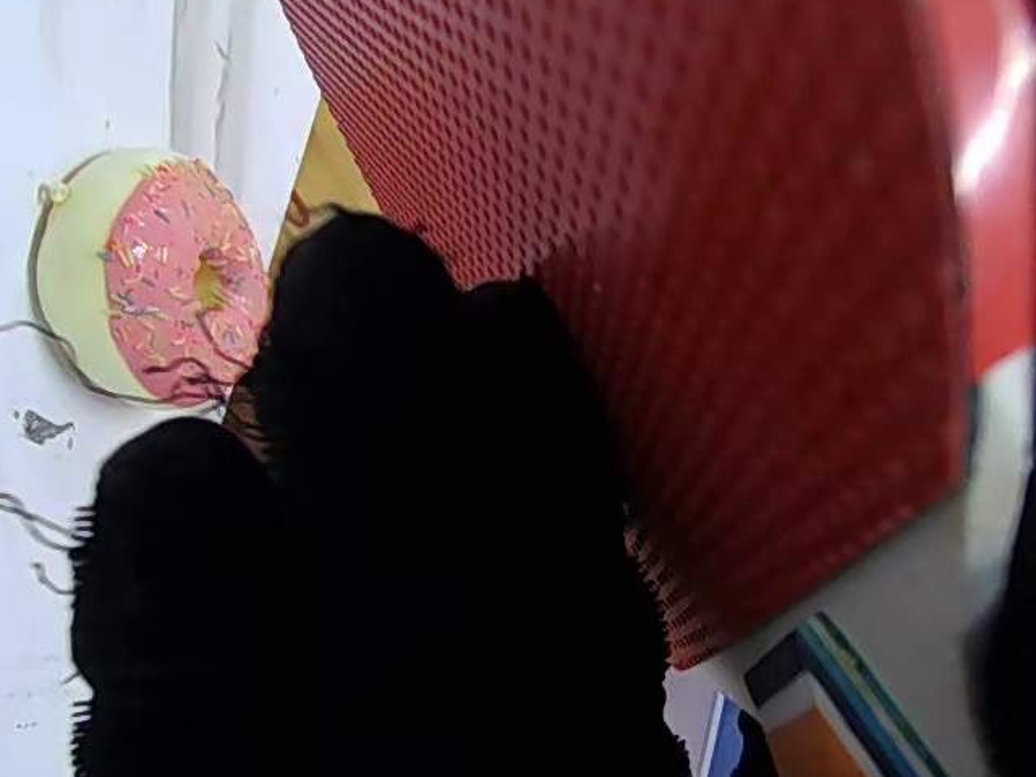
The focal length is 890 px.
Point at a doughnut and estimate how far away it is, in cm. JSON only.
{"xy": [151, 292], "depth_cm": 27.9}
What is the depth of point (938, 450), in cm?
6.3
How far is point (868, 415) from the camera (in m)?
0.066
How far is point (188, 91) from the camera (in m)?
0.326
